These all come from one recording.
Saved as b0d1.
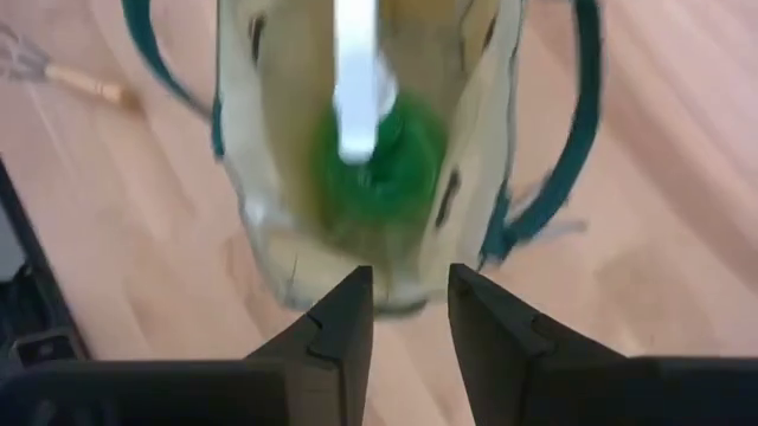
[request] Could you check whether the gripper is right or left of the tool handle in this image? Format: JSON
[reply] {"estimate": "right"}
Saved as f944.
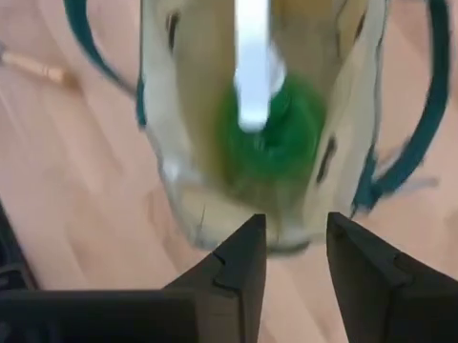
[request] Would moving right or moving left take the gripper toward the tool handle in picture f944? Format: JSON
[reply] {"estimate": "left"}
